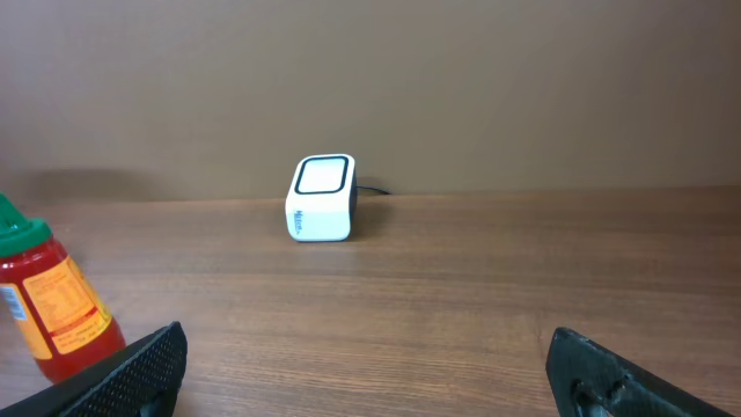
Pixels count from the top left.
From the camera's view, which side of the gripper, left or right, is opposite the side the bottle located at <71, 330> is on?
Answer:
Right
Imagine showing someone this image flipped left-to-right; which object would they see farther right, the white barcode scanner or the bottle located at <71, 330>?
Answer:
The bottle
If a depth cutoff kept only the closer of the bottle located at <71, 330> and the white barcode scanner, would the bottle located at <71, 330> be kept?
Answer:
Yes
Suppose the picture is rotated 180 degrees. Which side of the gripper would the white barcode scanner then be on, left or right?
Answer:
Right
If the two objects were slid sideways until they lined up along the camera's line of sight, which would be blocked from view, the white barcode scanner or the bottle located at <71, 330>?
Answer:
The white barcode scanner
